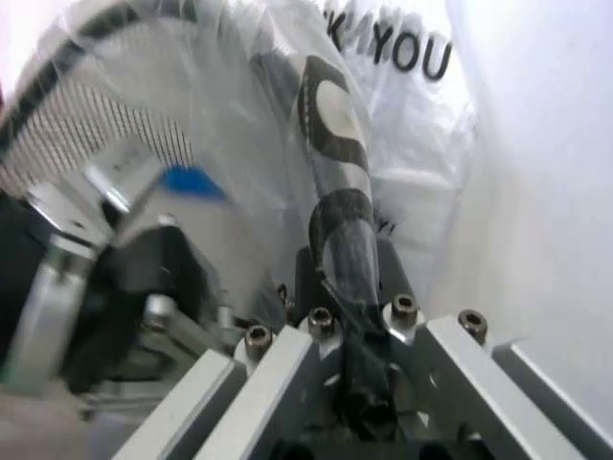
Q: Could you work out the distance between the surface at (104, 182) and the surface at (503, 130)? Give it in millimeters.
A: roughly 378 millimeters
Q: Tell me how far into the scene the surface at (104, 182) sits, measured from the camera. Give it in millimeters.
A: 149 millimeters or so.
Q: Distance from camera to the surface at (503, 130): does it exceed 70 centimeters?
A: No.
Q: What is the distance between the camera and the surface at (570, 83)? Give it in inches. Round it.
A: About 12 inches.
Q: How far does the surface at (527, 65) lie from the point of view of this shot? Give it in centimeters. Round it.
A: The camera is 32 centimeters from the surface at (527, 65).
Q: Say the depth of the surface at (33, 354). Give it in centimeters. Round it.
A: Maybe 11 centimeters.
